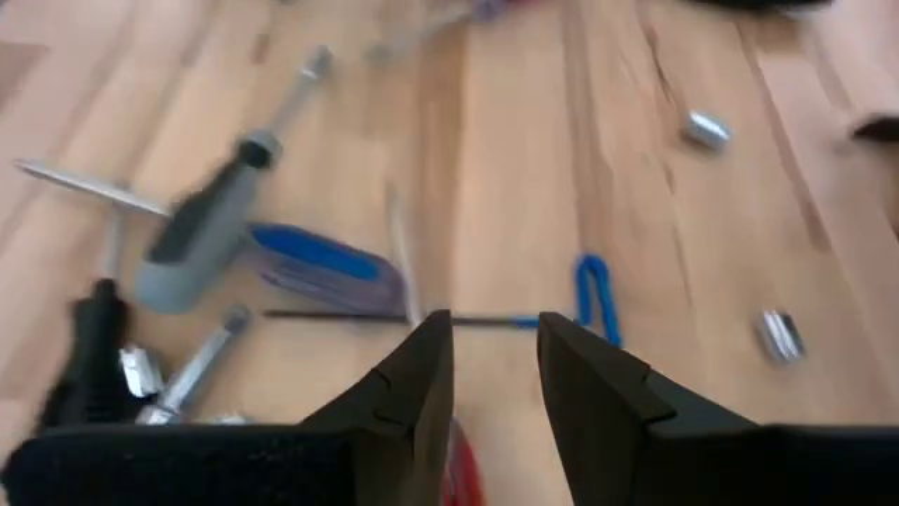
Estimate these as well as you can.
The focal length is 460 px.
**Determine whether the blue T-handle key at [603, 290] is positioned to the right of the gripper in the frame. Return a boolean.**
true

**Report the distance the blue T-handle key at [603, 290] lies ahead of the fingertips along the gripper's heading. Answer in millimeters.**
approximately 119 millimeters

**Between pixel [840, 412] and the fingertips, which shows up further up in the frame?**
the fingertips

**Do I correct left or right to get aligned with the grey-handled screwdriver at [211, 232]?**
left

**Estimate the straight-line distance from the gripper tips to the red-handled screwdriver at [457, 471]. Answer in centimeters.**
approximately 10.5 centimeters

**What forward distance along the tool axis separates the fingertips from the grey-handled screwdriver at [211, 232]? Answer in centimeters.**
approximately 7.6 centimeters

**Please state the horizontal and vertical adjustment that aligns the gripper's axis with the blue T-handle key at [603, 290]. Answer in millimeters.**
right 66 millimeters and down 43 millimeters

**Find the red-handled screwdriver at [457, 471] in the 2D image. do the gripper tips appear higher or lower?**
higher

